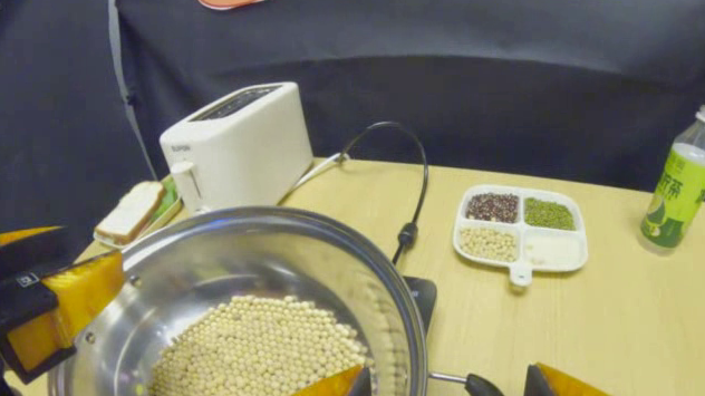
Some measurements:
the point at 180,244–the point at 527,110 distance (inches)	21.4
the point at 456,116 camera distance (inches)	22.8
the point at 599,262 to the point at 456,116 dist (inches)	14.4
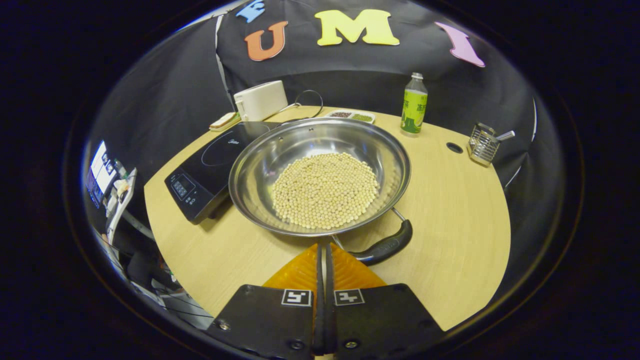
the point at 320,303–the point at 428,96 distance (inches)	29.4
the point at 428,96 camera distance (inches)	17.5
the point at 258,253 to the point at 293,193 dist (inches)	4.9
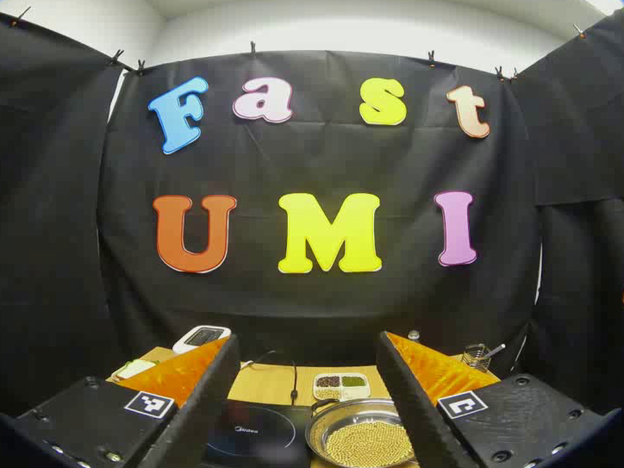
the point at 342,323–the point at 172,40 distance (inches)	74.7
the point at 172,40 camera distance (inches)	42.2
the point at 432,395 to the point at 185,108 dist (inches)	48.3
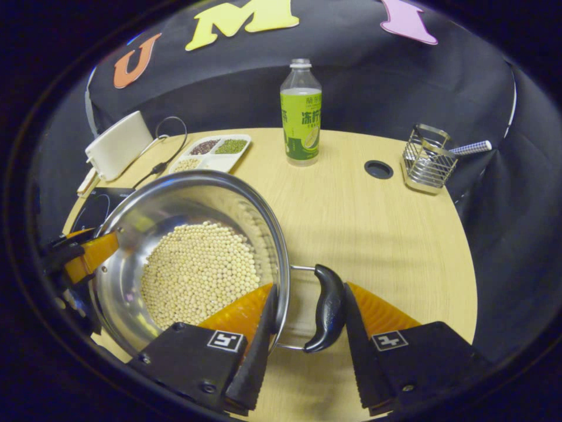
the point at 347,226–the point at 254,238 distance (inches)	4.9
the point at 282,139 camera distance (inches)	16.0
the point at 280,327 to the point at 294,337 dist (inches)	3.4
